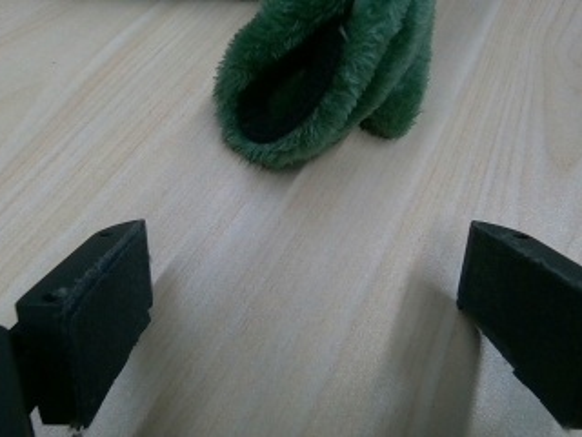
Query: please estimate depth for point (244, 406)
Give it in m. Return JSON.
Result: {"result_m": 0.091}
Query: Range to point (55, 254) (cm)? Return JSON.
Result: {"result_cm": 10.6}
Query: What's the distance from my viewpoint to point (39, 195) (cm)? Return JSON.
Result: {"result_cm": 11.4}
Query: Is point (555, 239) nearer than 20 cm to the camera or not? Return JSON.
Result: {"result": true}
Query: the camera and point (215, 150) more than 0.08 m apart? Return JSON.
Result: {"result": true}
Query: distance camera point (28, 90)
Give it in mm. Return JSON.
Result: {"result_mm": 133}
